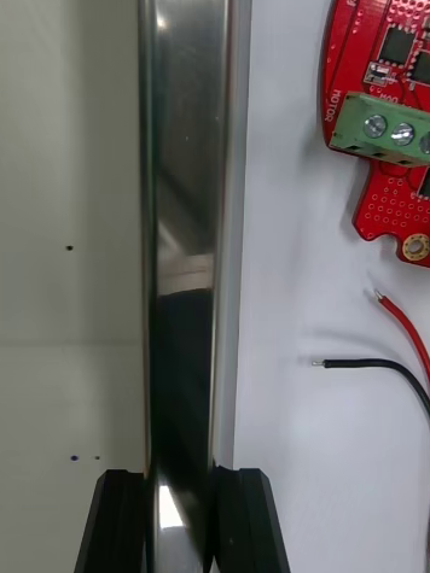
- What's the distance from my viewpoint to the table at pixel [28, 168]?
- 93 millimeters
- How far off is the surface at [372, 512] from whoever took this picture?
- 156 millimeters
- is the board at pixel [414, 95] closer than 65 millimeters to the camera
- Nope
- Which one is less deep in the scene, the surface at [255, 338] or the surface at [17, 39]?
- The surface at [17, 39]
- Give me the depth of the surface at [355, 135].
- 100 millimeters
